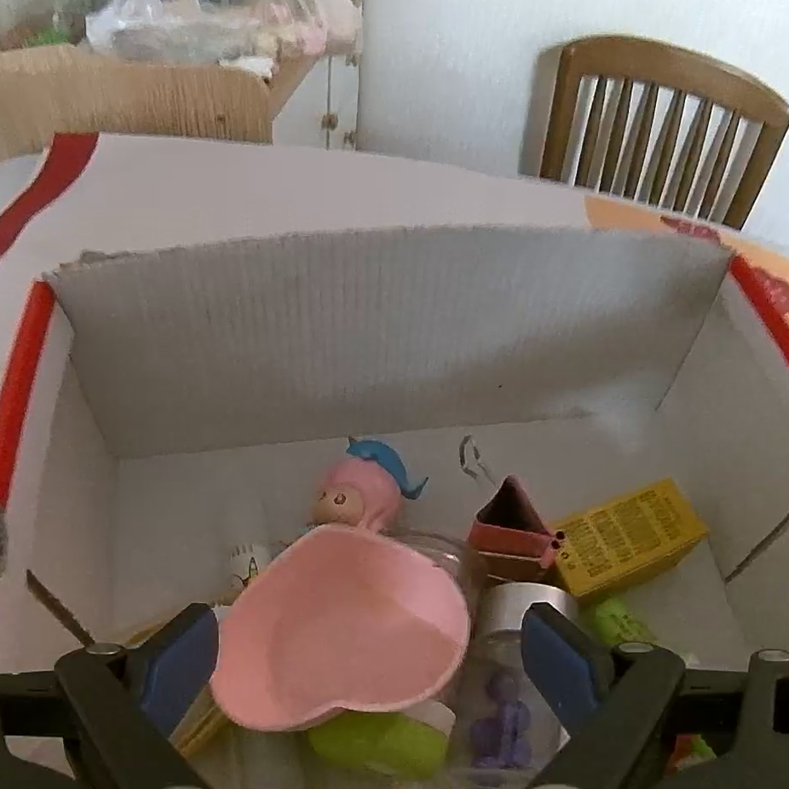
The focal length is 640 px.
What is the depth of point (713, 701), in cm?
8.3
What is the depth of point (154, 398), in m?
0.251
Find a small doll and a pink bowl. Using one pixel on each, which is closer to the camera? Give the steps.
Small doll: at (365, 488), depth: about 24.2 cm
Pink bowl: at (351, 623), depth: about 14.7 cm
Compare the depths: 14.7 < 24.2
Closer to the camera: pink bowl
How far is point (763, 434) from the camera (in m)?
0.222
